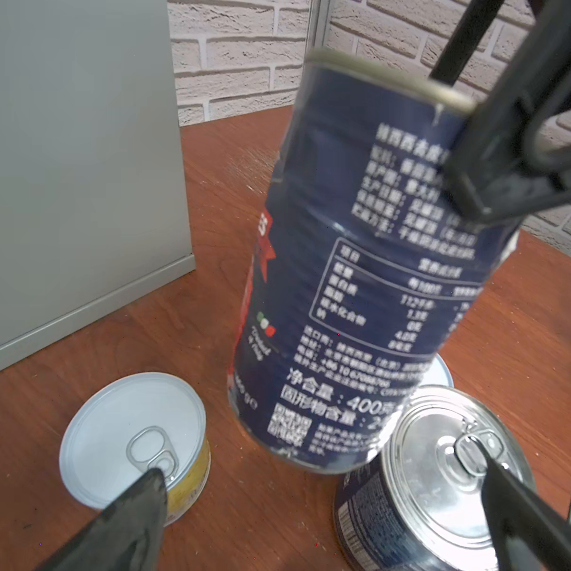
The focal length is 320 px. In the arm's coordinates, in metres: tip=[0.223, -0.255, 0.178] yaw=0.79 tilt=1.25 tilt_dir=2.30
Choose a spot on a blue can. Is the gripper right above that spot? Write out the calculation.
Blue can: pixel (370, 272)
Where the gripper would land: (275, 570)
Offset right in the image: about 0.002 m
Offset up in the image: about 0.028 m
Image right, in the arm's axes = (cos(yaw), sin(yaw)) = (cos(0.79), sin(0.79)) = (0.704, 0.710)
Image up, in the arm's axes = (-sin(yaw), cos(yaw)) = (-0.710, 0.704)
Move = offset right * image right + offset up * image up = 0.002 * (0.704, 0.710) + 0.028 * (-0.710, 0.704) = (-0.018, 0.021) m
Goal = tip + move = (0.223, -0.255) + (-0.018, 0.021) = (0.205, -0.234) m
Length of the move = sqrt((-0.018)^2 + 0.021^2) = 0.028 m
Lined up (within 0.02 m)? 0.028 >= 0.02, so no
